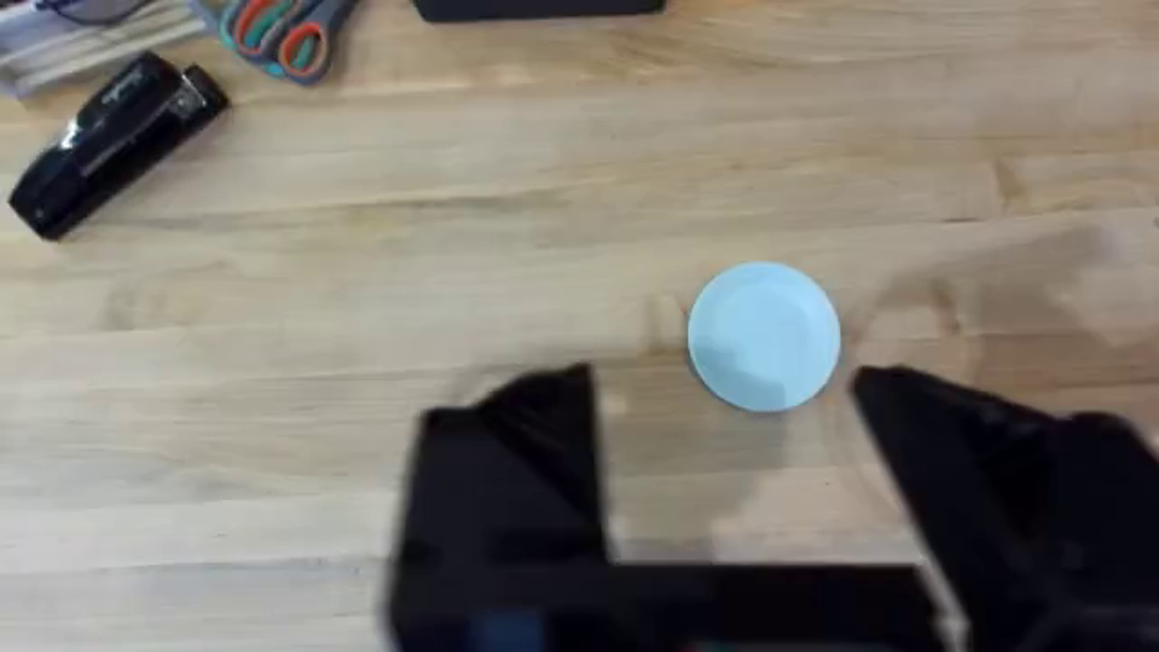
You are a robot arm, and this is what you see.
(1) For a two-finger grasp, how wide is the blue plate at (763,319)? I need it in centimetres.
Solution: Roughly 11.3 cm
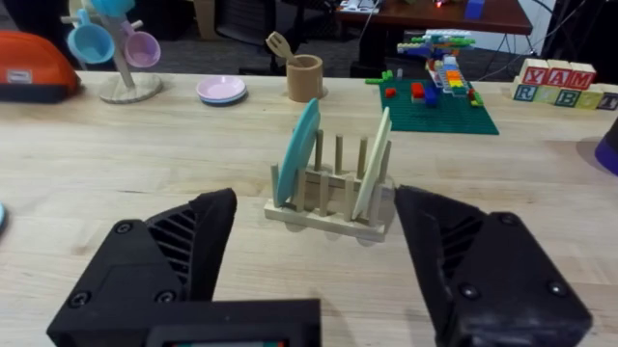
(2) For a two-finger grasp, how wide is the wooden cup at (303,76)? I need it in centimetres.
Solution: Roughly 5.5 cm
